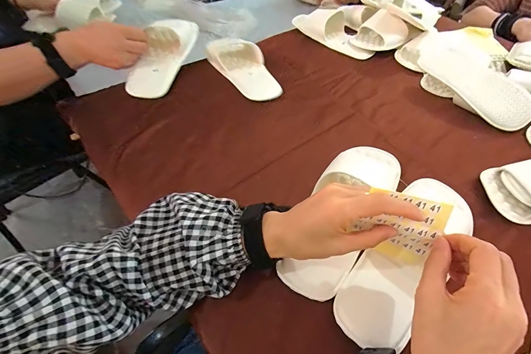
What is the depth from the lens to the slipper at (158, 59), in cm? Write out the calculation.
Opposite edges: (176, 19), (146, 98)
True span across the view ≈ 17.3 cm
Span in pixels = √((176 − 146)² + (98 − 19)²) = 85 px
Focal length ≈ 270 px
Depth = focal length × true span / span in pixels = 270 × 17.3 / 85 = 55.0 cm
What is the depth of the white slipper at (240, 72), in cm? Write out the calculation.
Opposite edges: (217, 39), (278, 97)
True span across the view ≈ 17.8 cm
Span in pixels = √((278 − 217)² + (97 − 39)²) = 84 px
Depth = focal length × true span / span in pixels = 270 × 17.8 / 84 = 57.2 cm
